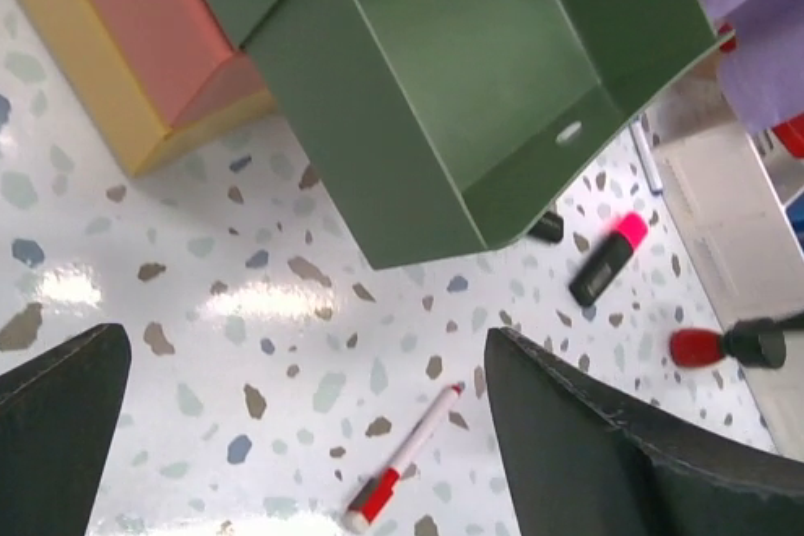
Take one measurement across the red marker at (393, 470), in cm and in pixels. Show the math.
Real span ≈ 11.3 cm
Edge pixels: (350, 528), (458, 384)
Span in pixels = √((458 - 350)² + (528 - 384)²) = 180 px
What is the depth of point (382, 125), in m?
0.18
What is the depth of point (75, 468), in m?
0.12
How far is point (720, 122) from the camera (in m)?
0.54
